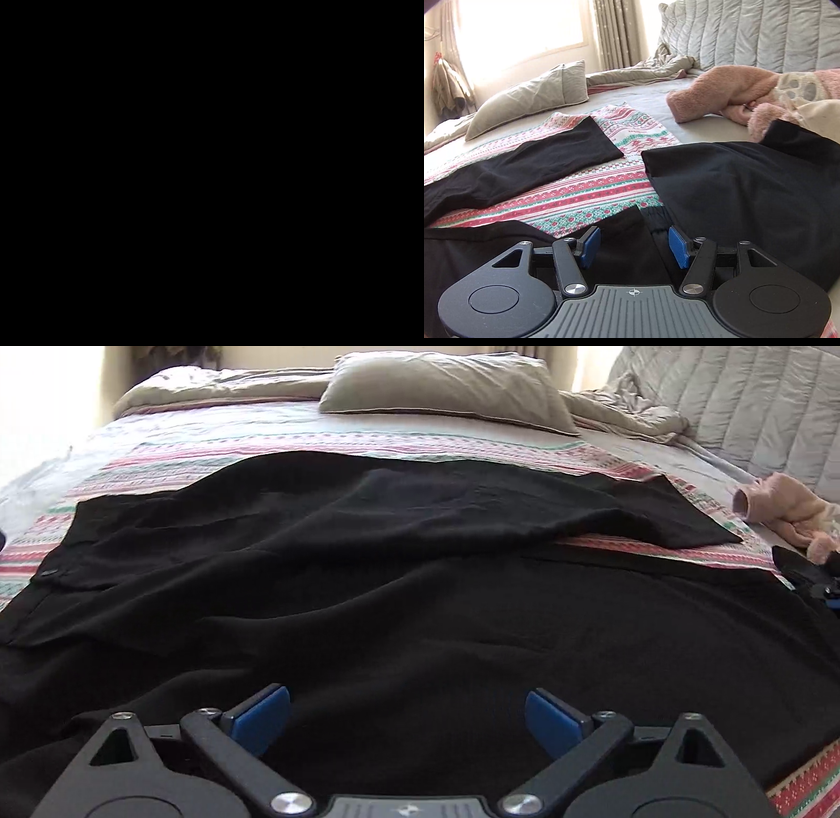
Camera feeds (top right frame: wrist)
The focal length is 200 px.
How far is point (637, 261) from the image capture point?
0.421ft

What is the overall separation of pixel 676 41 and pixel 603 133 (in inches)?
43.29

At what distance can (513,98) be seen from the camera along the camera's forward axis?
2.478 feet

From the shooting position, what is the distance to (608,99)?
2.516ft

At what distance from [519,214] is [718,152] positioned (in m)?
0.286

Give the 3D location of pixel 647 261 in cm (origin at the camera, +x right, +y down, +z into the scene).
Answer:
(1.1, 6.3, 12.6)

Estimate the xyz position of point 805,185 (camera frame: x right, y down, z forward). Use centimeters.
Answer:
(22.0, 1.7, 18.2)

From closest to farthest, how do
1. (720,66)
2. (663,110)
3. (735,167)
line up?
(735,167) < (720,66) < (663,110)

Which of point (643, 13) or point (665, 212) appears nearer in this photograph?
point (665, 212)

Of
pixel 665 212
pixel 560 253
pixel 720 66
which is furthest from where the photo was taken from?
pixel 720 66

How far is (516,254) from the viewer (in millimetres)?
76

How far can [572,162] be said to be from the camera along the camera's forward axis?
32.9cm

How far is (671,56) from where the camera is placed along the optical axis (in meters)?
1.153

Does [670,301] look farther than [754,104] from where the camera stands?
No

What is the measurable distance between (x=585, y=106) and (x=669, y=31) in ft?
3.334

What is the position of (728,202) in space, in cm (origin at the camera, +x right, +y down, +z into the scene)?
(9.3, 3.1, 17.6)

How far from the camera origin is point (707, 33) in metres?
0.823

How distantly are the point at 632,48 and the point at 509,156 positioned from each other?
2.278m

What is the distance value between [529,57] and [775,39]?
8.039 feet

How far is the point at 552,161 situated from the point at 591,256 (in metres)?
0.292

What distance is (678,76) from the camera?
3.186 feet

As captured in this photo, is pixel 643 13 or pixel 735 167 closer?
pixel 735 167

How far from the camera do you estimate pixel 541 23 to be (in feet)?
5.955
